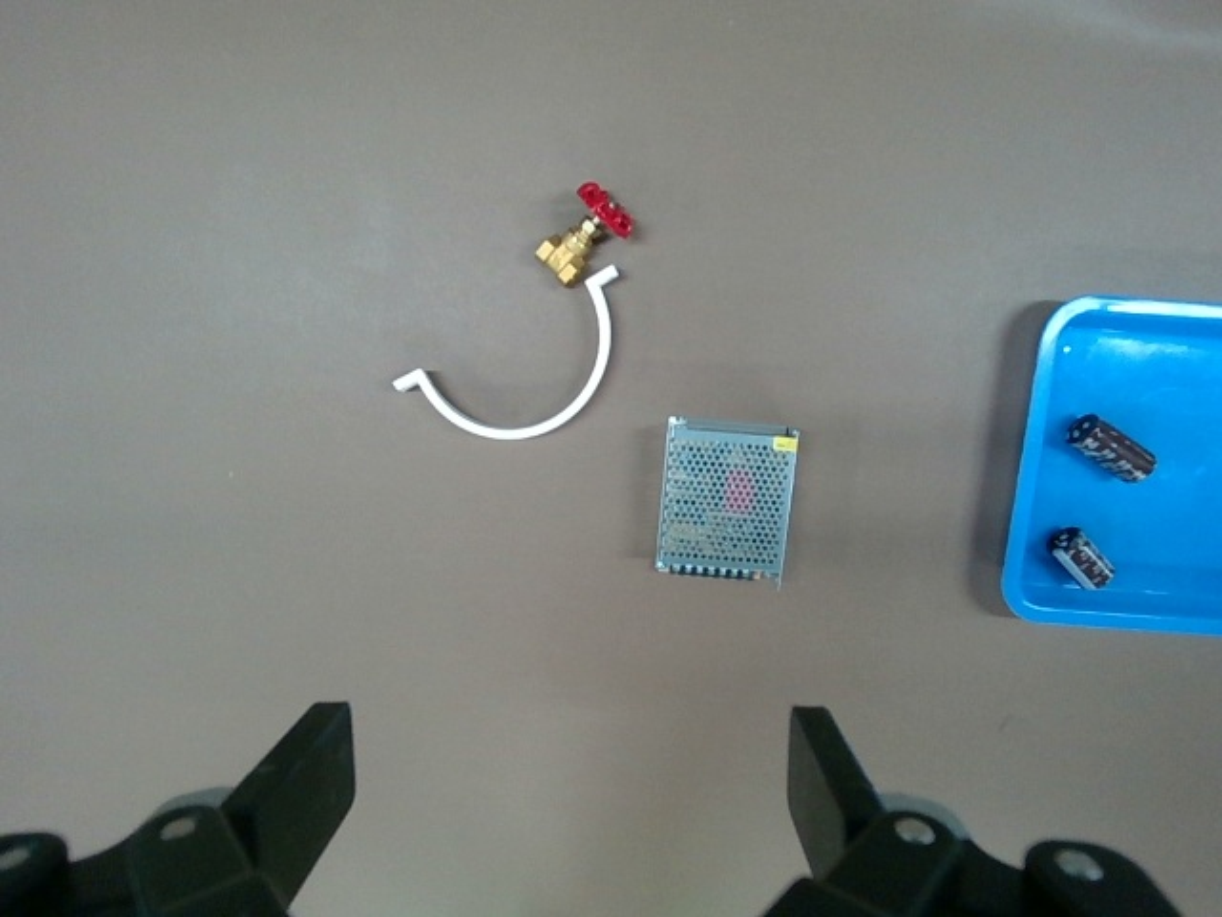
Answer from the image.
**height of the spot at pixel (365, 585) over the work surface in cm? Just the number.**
0.0

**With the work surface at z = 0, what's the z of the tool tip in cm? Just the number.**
45.8

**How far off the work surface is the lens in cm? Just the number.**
61.0

